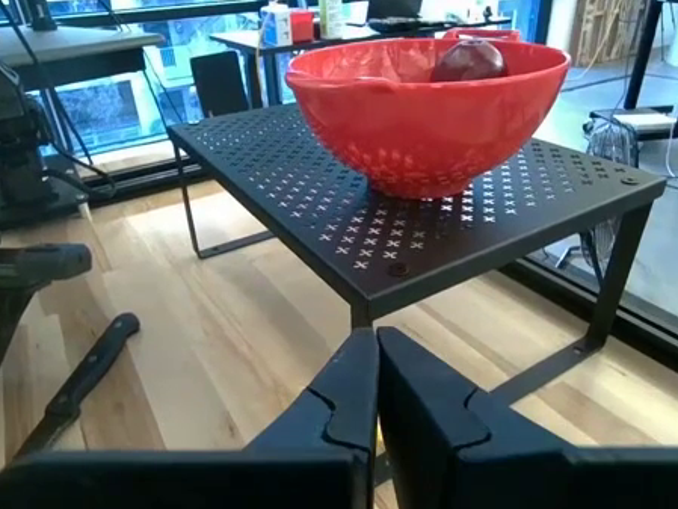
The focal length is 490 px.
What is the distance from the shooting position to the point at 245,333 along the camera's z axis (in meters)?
0.399

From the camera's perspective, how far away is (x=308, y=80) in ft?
0.720

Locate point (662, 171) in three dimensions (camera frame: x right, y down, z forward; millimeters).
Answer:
(1783, -458, 2704)

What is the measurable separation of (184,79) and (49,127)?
10.663ft

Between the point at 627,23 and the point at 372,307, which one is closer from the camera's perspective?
the point at 372,307

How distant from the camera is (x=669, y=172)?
2.692 metres

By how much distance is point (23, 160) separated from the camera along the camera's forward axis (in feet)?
1.859

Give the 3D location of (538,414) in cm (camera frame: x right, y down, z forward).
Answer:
(12.9, 10.4, 31.5)

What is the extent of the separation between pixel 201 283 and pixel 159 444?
0.187 metres

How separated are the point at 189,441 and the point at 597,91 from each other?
4.552m

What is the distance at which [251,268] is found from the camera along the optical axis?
48.5 centimetres

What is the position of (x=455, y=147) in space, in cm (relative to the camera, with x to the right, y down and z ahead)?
(5.5, -5.1, 23.2)

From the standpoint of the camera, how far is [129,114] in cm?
333.2

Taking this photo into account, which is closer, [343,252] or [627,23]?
[343,252]

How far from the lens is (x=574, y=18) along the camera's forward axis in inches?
181.95

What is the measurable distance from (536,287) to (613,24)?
534.4 cm

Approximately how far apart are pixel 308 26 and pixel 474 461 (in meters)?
2.459

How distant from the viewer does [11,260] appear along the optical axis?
1.074ft

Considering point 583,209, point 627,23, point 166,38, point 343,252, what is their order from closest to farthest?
point 343,252 < point 583,209 < point 166,38 < point 627,23

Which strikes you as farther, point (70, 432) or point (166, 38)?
point (166, 38)

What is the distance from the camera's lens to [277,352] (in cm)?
37.7

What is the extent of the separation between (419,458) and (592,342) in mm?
346

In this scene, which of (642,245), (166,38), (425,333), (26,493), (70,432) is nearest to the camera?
(26,493)
